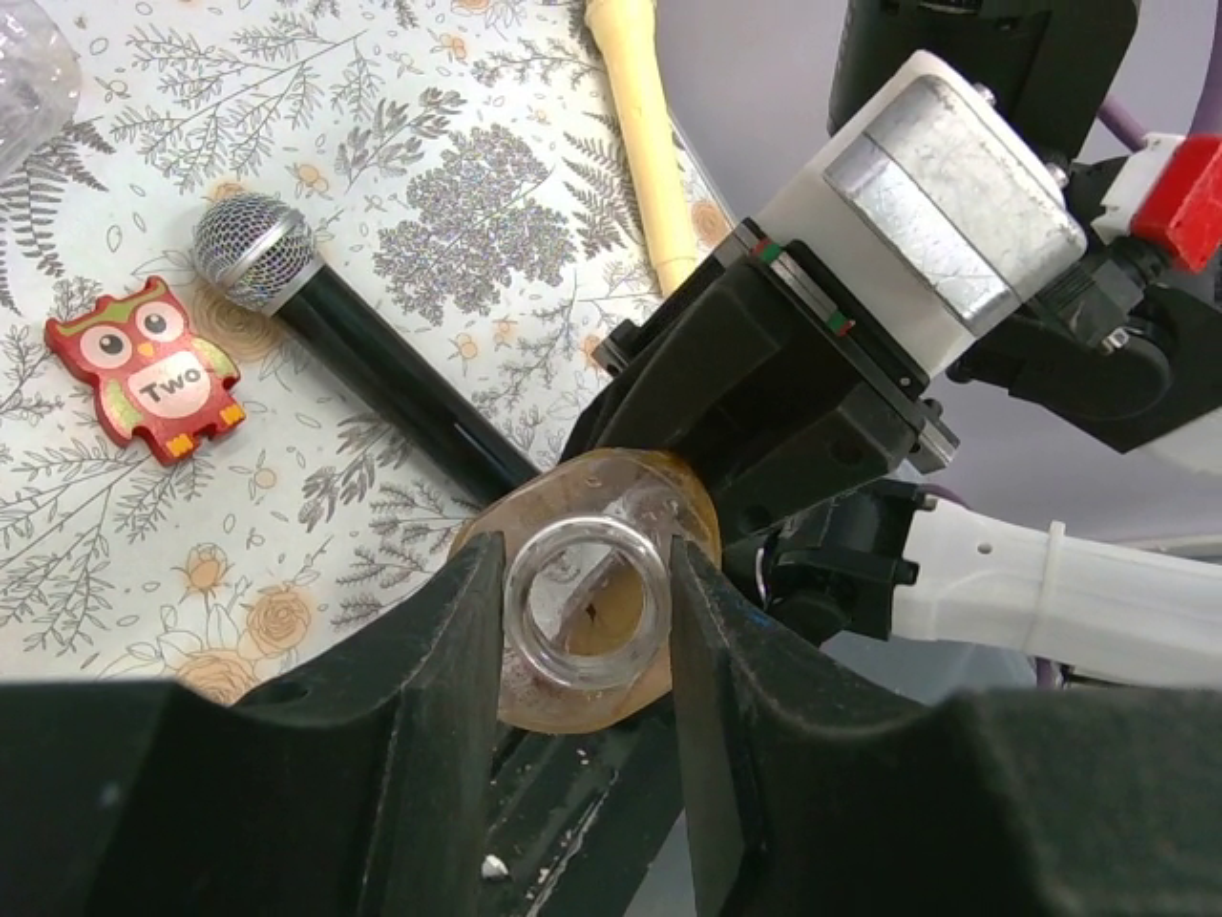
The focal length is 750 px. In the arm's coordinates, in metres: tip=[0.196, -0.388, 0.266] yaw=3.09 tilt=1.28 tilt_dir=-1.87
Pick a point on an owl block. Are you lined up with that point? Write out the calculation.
Owl block: at (163, 381)
Going straight down, the gripper lands at: (589, 556)
Error right in the picture: about -0.051 m
Error up in the picture: about 0.097 m
Picture right, in the arm's axes = (cos(yaw), sin(yaw)) = (cos(3.09), sin(3.09)) = (-0.999, 0.052)
Picture up, in the arm's axes = (-sin(yaw), cos(yaw)) = (-0.052, -0.999)
Move = error right * picture right + error up * picture up = -0.051 * (-0.999, 0.052) + 0.097 * (-0.052, -0.999) = (0.046, -0.100) m
Goal = tip + move = (0.196, -0.388) + (0.046, -0.100) = (0.242, -0.488) m
Length of the move = sqrt(0.046^2 + (-0.100)^2) = 0.110 m
Lined up (within 0.02 m)? 0.110 >= 0.02, so no
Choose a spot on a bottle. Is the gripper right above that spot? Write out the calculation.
Bottle: at (592, 526)
Going straight down, the gripper lands at: (589, 556)
Error right in the picture: about -0.001 m
Error up in the picture: about 0.005 m
Picture right, in the arm's axes = (cos(yaw), sin(yaw)) = (cos(3.09), sin(3.09)) = (-0.999, 0.052)
Picture up, in the arm's axes = (-sin(yaw), cos(yaw)) = (-0.052, -0.999)
Move = error right * picture right + error up * picture up = -0.001 * (-0.999, 0.052) + 0.005 * (-0.052, -0.999) = (0.001, -0.005) m
Goal = tip + move = (0.196, -0.388) + (0.001, -0.005) = (0.197, -0.393) m
Length of the move = sqrt(0.001^2 + (-0.005)^2) = 0.005 m
Lined up (within 0.02 m)? 0.005 < 0.02, so yes
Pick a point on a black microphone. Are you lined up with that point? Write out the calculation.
Black microphone: at (256, 253)
Going straight down, the gripper lands at: (589, 556)
Error right in the picture: about -0.031 m
Error up in the picture: about 0.150 m
Picture right, in the arm's axes = (cos(yaw), sin(yaw)) = (cos(3.09), sin(3.09)) = (-0.999, 0.052)
Picture up, in the arm's axes = (-sin(yaw), cos(yaw)) = (-0.052, -0.999)
Move = error right * picture right + error up * picture up = -0.031 * (-0.999, 0.052) + 0.150 * (-0.052, -0.999) = (0.023, -0.151) m
Goal = tip + move = (0.196, -0.388) + (0.023, -0.151) = (0.219, -0.539) m
Length of the move = sqrt(0.023^2 + (-0.151)^2) = 0.153 m
Lined up (within 0.02 m)? 0.153 >= 0.02, so no
